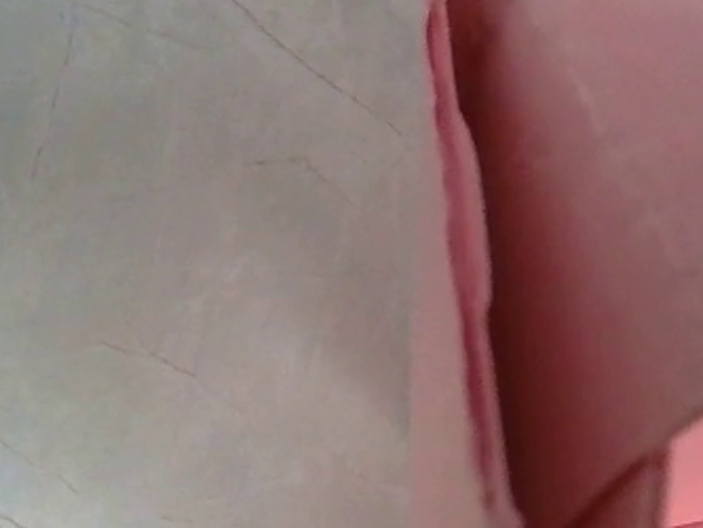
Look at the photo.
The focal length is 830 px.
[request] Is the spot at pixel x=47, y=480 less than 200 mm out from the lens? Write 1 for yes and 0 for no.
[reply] 1
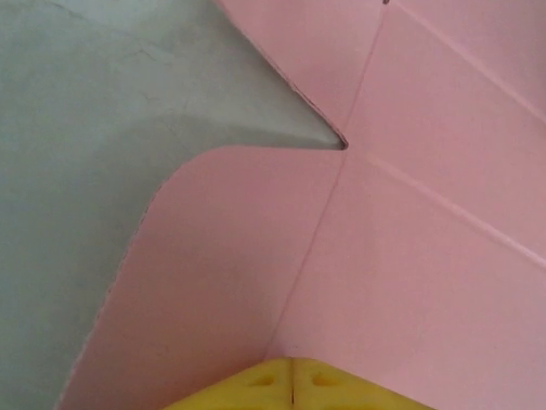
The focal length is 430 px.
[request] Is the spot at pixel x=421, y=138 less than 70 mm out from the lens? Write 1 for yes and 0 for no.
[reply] 0
